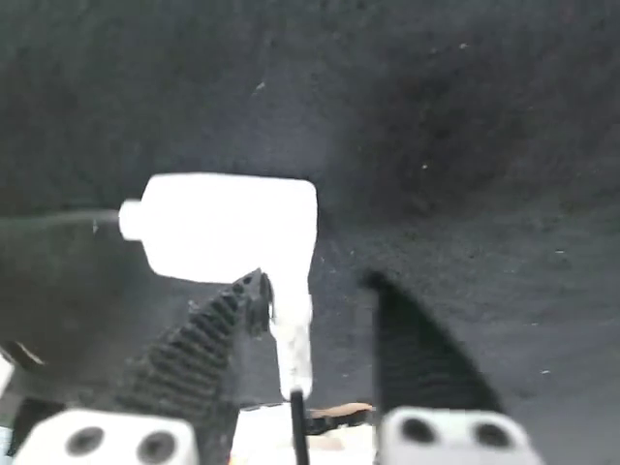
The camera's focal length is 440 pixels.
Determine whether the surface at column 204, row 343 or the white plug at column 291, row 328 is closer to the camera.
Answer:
The surface at column 204, row 343.
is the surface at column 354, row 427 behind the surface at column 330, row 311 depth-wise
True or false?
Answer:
true
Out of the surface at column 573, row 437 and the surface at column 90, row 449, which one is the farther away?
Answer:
The surface at column 573, row 437, by depth.
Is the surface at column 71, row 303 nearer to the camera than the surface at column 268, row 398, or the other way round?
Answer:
The surface at column 71, row 303 is closest.
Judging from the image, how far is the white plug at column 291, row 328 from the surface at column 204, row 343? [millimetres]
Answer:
Looks like 31 millimetres.
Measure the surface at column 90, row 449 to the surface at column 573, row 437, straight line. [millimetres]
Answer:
About 292 millimetres.
